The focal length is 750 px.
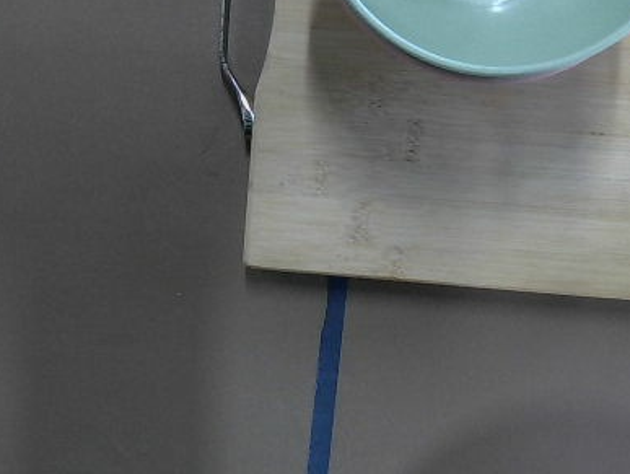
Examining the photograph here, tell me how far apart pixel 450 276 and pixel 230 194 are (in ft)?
0.349

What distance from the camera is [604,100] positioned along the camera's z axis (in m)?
0.331

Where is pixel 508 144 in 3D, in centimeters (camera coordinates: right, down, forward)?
(8.6, -4.1, 33.2)

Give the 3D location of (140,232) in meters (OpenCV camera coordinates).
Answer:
(-0.079, -0.002, 0.346)

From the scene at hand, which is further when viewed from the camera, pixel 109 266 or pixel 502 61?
pixel 109 266

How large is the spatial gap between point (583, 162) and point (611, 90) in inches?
1.35

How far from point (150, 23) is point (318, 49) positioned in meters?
0.078

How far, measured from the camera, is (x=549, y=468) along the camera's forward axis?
34.7cm

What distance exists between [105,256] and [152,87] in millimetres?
80

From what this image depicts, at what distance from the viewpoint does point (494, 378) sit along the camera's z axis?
0.345 meters

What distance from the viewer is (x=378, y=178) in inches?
13.14

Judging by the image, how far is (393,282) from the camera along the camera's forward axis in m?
0.344

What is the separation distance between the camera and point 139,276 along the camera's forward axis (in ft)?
1.140

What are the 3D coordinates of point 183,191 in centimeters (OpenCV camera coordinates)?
(-6.0, -2.1, 34.5)

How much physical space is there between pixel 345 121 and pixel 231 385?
0.131 meters

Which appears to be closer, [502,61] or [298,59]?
[502,61]

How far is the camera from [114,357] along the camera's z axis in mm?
349

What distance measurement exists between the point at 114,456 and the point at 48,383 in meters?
0.045

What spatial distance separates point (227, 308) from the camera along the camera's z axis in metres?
0.347

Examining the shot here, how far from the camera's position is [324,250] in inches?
13.22

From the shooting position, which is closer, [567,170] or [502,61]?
[502,61]
